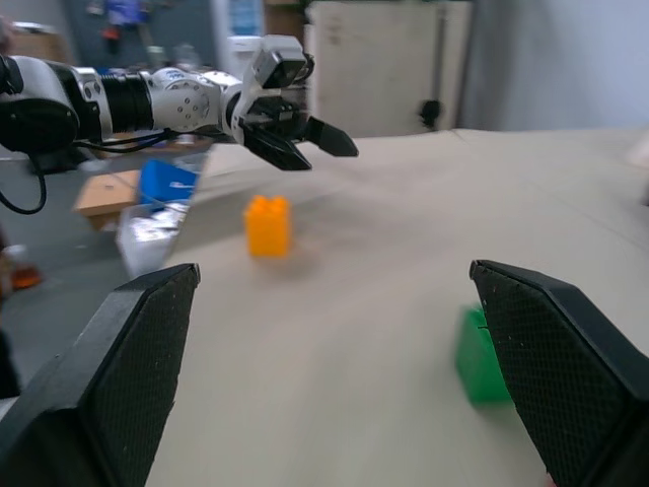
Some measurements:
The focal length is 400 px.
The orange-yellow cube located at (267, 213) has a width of 3.5 centimetres.
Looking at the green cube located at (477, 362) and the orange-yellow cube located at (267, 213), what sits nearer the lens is the green cube.
